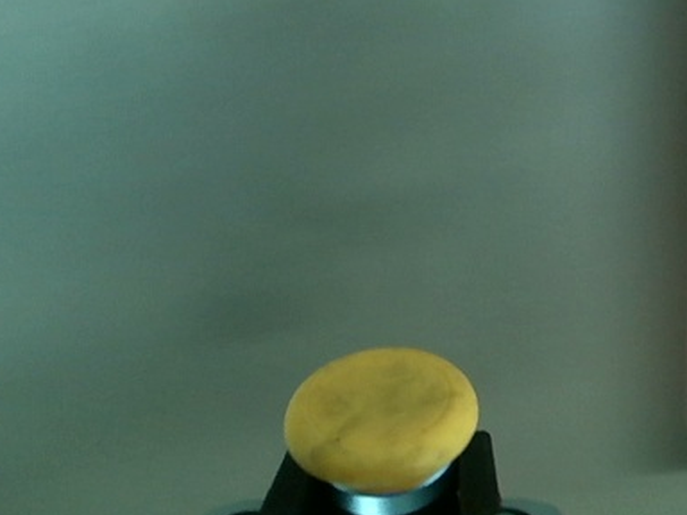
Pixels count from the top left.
- How wide does the button at pixel x=380, y=421 measure, in m? Leave out the unit.
= 0.044
- I'd like the distance from the camera to the button at pixel x=380, y=421. Measure in m. Leave out the unit.
= 0.151
